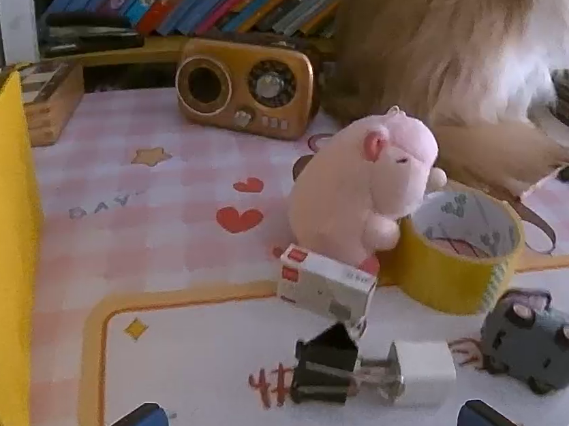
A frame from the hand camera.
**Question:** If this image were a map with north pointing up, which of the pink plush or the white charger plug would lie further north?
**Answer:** the pink plush

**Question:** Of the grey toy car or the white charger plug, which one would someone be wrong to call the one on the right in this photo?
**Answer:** the white charger plug

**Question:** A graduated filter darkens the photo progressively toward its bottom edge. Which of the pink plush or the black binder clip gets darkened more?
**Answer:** the black binder clip

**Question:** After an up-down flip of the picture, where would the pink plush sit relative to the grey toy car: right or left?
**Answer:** left

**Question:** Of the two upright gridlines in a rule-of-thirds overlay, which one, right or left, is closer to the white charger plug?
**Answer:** right

